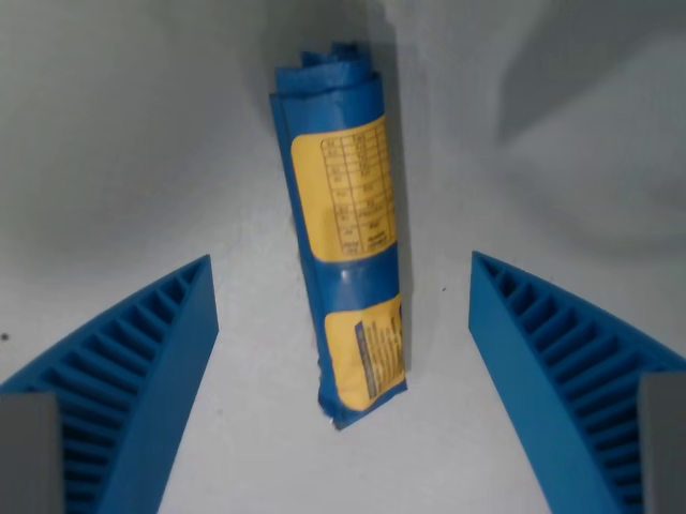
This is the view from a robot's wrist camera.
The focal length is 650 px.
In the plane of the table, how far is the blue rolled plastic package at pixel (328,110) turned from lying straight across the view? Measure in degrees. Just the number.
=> 83
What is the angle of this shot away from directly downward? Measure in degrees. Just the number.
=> 25
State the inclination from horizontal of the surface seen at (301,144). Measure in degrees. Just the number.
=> 34
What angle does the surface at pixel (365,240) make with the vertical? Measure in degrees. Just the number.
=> 78
